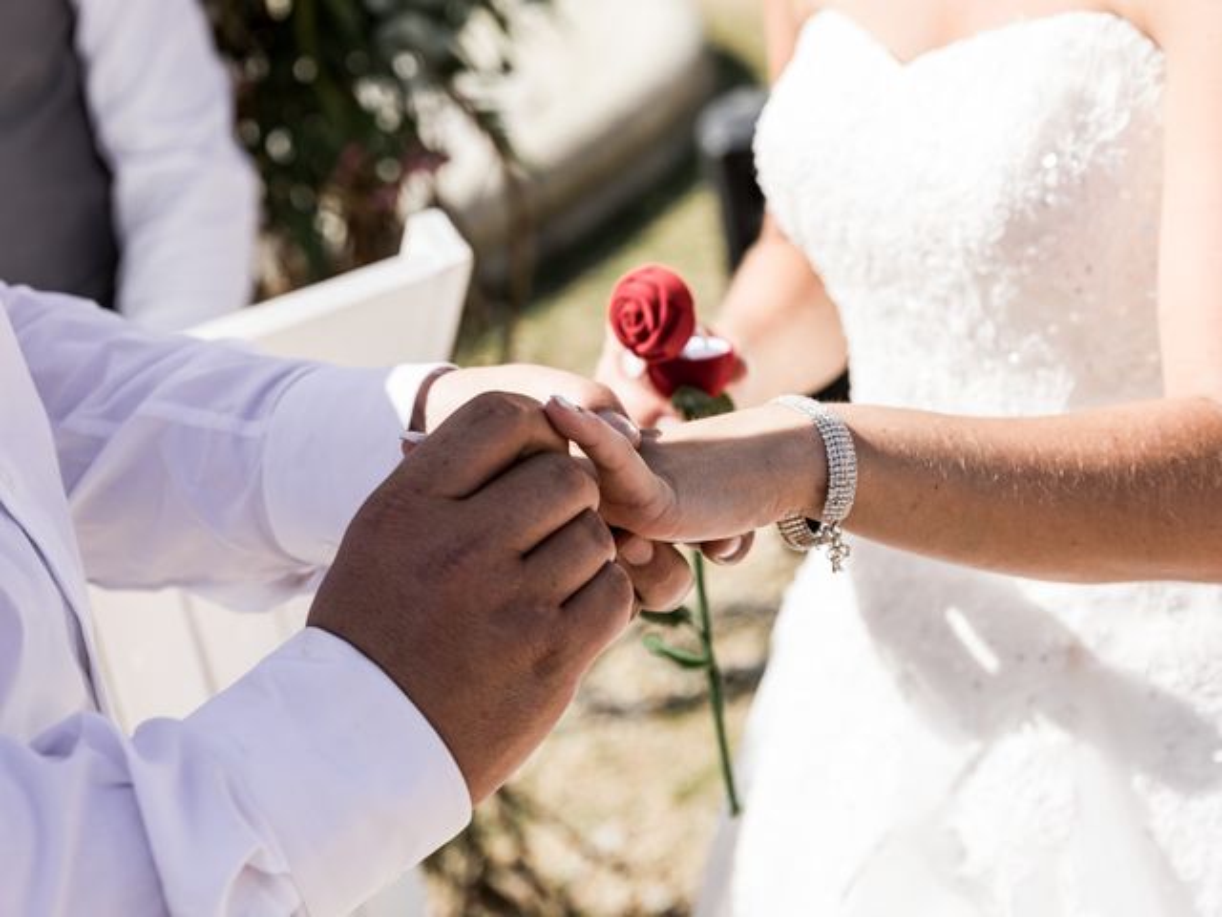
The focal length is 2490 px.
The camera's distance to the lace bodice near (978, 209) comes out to 47 inches.
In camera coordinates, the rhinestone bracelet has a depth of 44 inches.
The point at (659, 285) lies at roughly 47 inches from the camera.
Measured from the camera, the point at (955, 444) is 44 inches away.
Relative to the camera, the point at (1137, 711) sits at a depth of 47 inches.
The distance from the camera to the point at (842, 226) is 50 inches.
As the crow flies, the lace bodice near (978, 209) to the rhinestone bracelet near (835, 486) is 7 inches.
